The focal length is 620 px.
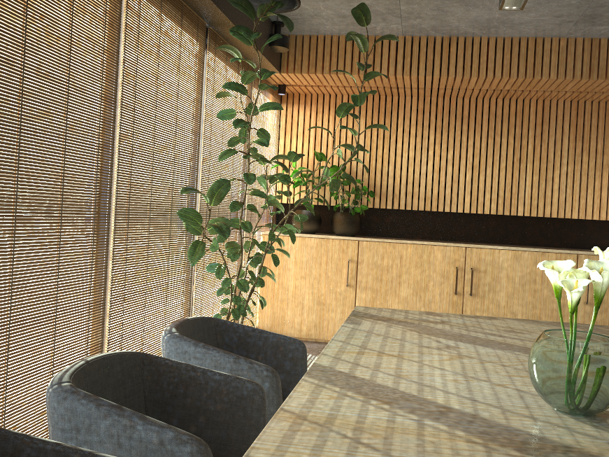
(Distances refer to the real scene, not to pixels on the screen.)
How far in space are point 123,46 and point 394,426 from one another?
120 inches

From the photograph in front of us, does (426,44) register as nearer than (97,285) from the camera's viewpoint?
No

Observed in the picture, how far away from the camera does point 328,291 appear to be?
7359 millimetres

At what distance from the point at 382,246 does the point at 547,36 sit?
2.87 metres

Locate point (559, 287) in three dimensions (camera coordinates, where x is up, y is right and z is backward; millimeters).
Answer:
(-189, 823, -1979)

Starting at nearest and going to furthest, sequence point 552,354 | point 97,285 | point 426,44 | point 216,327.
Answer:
point 552,354, point 216,327, point 97,285, point 426,44

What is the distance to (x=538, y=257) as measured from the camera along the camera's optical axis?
22.7 ft

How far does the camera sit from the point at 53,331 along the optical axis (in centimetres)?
333

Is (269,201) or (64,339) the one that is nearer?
(64,339)

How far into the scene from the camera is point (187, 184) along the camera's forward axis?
5.05 meters

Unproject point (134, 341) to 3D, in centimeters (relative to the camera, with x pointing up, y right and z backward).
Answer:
(-77, -116, -429)

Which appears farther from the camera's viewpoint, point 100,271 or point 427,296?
point 427,296

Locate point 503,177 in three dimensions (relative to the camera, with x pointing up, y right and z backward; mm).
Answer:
(628, 2453, -7556)

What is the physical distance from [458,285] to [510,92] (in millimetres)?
2325

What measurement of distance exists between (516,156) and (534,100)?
0.71 m

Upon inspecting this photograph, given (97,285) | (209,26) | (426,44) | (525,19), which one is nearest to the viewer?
(97,285)

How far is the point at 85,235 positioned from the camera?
12.6 feet

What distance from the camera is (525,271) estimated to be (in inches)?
273

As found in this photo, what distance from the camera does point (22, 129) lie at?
9.72 ft

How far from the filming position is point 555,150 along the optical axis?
744cm

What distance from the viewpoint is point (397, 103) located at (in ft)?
25.5

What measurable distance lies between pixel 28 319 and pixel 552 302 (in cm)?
563

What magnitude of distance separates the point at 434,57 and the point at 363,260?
2.46m
